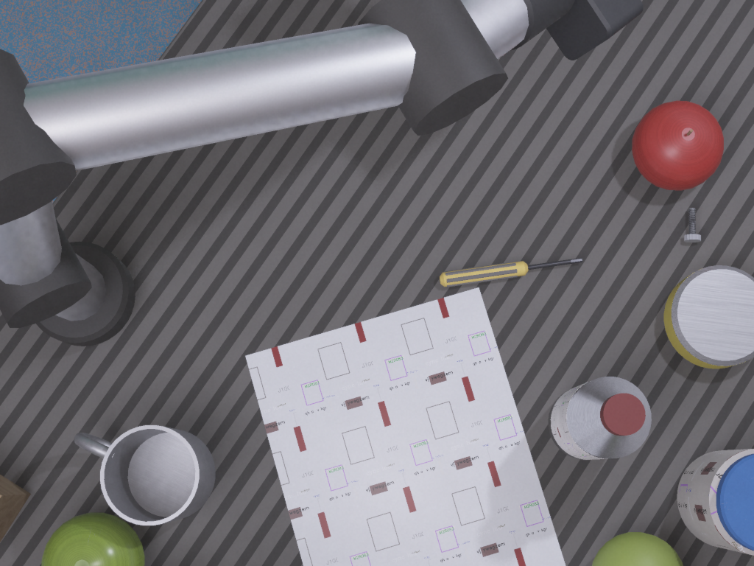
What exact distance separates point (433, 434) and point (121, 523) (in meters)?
0.267

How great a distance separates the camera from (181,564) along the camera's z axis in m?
0.969

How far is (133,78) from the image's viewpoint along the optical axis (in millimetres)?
625

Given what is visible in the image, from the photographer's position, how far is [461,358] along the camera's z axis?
3.266 ft

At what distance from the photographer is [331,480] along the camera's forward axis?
0.980 m

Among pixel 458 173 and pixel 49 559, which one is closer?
pixel 49 559

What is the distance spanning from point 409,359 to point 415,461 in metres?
0.087

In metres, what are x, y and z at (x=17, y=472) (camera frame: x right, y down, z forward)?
(-0.304, 0.160, 0.982)

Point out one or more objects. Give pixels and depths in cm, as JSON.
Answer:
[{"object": "bolt", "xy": [692, 228], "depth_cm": 100.4}, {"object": "can", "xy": [712, 317], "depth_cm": 96.5}]

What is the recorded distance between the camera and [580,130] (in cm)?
102.8

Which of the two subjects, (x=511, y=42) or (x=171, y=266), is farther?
(x=171, y=266)

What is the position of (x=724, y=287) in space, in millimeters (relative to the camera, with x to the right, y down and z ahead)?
(291, 3, 969)

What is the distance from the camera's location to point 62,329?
3.167 feet

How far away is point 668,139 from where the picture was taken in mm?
956

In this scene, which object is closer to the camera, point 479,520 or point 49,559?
point 49,559

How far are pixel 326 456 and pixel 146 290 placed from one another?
0.212m

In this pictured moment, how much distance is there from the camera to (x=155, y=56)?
72.50 inches

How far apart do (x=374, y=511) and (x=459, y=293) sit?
0.199 meters
